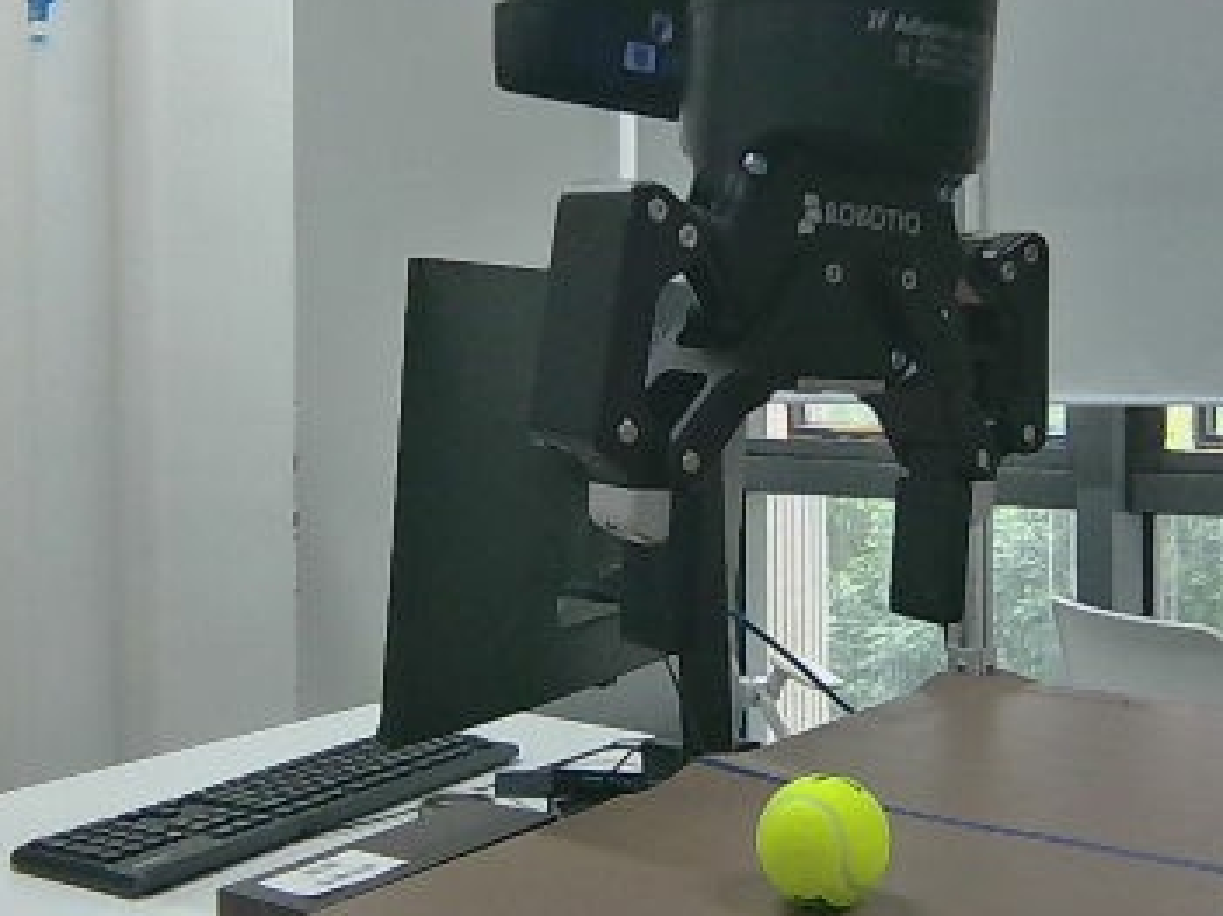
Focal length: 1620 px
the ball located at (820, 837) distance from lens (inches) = 32.2
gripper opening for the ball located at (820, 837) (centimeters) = 6.8
